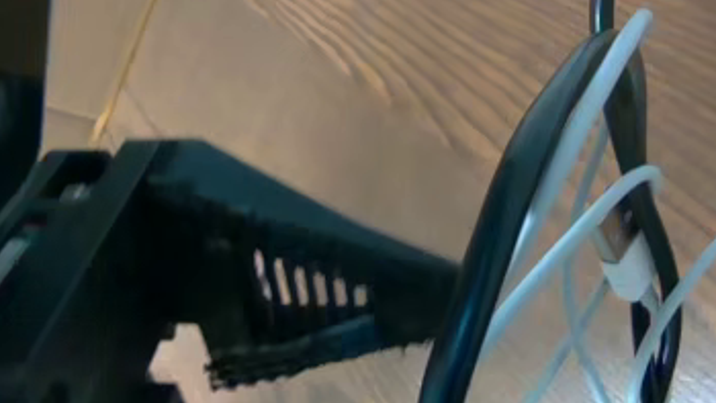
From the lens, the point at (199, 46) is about 761 mm away.
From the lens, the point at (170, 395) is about 156 mm away.
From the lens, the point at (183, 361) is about 660 mm away.
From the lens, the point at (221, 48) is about 722 mm away.
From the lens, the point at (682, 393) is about 303 mm away.
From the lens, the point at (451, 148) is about 447 mm away.
